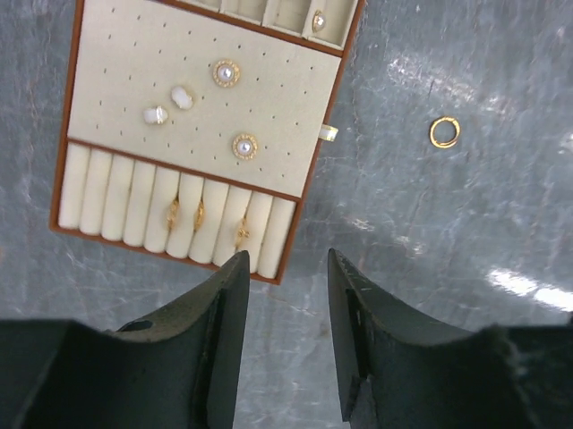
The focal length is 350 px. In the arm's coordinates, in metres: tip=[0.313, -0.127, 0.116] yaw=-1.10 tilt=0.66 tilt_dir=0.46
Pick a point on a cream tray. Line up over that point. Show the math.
Cream tray: at (200, 102)
Going straight down, the gripper lands at: (288, 216)
Offset right in the picture ≈ -0.052 m
Offset up in the picture ≈ 0.071 m
Picture right, in the arm's axes = (cos(yaw), sin(yaw)) = (cos(-1.10), sin(-1.10)) = (0.454, -0.891)
Picture up, in the arm's axes = (-sin(yaw), cos(yaw)) = (0.891, 0.454)
Move = offset right × picture right + offset up × picture up = -0.052 × (0.454, -0.891) + 0.071 × (0.891, 0.454) = (0.040, 0.079) m
Goal = tip + move = (0.313, -0.127) + (0.040, 0.079) = (0.353, -0.048) m
Length of the move = √(0.040² + 0.079²) = 0.089 m
Lined up already (within 0.02 m)? 0.089 ≥ 0.02, so no
